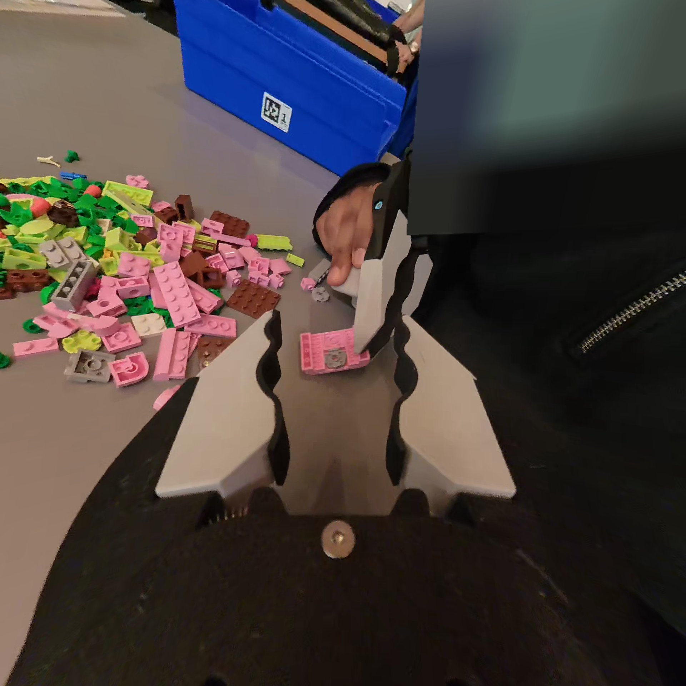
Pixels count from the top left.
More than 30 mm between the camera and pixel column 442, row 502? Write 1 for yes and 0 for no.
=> 1
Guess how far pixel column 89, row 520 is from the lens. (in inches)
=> ~2.2 in
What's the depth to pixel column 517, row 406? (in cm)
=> ~20.1 cm
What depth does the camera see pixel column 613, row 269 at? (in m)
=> ~0.179 m
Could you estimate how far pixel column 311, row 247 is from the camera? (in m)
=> ~0.300 m
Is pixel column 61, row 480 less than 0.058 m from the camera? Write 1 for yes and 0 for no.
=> 0
